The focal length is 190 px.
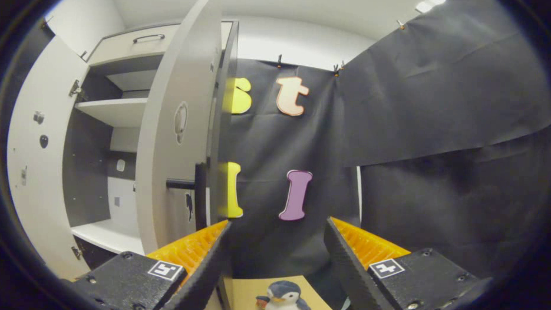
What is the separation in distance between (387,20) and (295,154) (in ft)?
7.279

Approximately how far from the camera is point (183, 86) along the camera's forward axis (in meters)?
0.170

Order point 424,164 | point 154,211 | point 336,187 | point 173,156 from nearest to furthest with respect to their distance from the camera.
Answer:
point 154,211 < point 173,156 < point 424,164 < point 336,187

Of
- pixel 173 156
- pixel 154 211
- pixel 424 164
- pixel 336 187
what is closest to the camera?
pixel 154 211

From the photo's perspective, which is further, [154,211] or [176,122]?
[176,122]

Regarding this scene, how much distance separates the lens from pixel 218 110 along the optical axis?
35.3 cm

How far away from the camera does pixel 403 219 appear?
1.850ft

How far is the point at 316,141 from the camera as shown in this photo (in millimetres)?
946

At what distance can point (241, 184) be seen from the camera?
0.849 metres

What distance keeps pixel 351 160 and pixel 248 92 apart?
2.151 feet

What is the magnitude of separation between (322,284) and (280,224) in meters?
0.530

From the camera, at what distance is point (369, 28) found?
5.264 feet

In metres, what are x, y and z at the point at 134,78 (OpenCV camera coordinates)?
(-0.504, -0.301, 0.478)

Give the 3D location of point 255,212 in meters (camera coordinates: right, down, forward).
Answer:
(-0.093, 0.304, 0.839)

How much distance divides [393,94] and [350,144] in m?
0.358

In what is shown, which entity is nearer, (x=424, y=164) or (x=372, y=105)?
(x=424, y=164)

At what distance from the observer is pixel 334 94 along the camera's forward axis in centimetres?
101.9

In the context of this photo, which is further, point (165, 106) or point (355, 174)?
point (355, 174)

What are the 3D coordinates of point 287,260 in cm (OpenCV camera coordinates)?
(6.0, 62.5, 83.8)

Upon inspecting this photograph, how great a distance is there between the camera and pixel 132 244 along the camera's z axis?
41.2 cm

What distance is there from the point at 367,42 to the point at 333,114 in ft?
5.597

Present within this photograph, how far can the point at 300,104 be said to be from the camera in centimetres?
97.6

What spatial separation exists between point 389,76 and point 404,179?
498 millimetres
